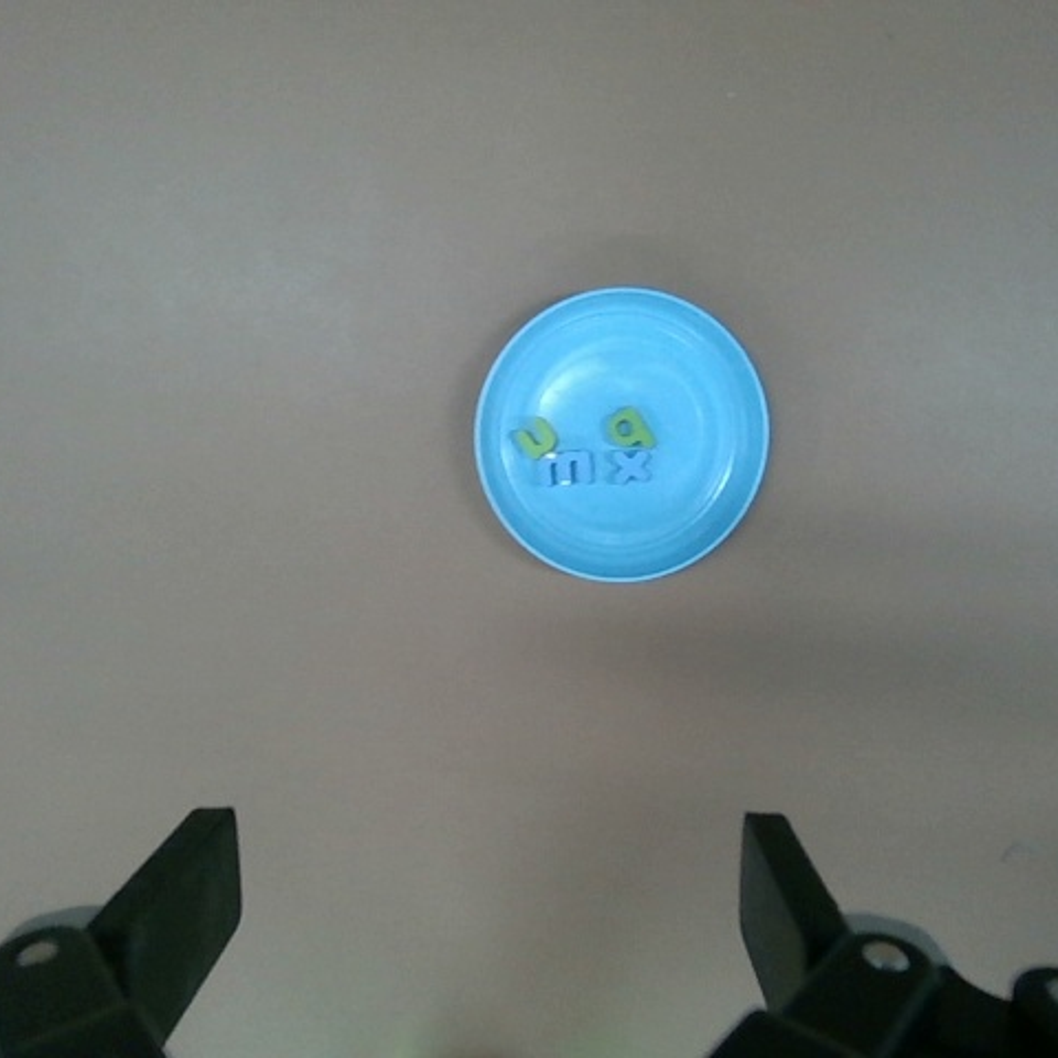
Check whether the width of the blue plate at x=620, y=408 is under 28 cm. Yes.
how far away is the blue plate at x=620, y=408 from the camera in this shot The depth is 60 cm.
